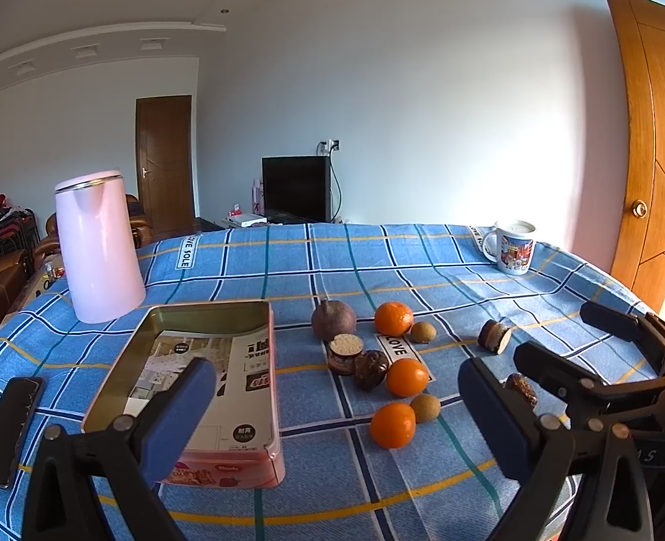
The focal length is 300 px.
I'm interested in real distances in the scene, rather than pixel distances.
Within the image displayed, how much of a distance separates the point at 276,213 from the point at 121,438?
7.387ft

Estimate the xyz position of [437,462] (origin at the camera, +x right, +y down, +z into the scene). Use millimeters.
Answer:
(78, 143, 175)

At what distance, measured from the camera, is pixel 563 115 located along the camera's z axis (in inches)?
31.42

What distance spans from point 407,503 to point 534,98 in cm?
140.6

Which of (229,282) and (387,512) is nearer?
(387,512)

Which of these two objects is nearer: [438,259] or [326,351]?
[326,351]

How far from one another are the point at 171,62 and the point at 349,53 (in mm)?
3393

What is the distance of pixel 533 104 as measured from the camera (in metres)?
0.885

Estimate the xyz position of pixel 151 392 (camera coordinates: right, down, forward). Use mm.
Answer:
(-177, 117, 229)

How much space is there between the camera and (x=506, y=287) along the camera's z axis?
46.8cm

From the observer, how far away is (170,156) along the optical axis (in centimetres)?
364.1

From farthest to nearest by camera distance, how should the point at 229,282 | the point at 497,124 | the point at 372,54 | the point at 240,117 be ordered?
the point at 240,117
the point at 372,54
the point at 497,124
the point at 229,282

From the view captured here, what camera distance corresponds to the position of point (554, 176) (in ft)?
3.027

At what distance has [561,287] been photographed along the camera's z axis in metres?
0.437

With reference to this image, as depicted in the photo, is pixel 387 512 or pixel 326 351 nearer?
pixel 387 512

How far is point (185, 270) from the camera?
0.485 metres

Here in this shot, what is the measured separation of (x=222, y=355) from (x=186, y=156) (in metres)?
4.506

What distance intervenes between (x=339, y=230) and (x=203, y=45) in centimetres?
425.4

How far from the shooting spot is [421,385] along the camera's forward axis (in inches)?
9.39

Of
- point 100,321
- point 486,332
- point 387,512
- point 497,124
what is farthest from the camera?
point 497,124

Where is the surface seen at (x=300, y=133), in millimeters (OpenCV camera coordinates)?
(-248, -1048, 2056)

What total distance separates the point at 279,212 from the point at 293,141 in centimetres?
58.0

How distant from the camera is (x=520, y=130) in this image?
0.975 metres
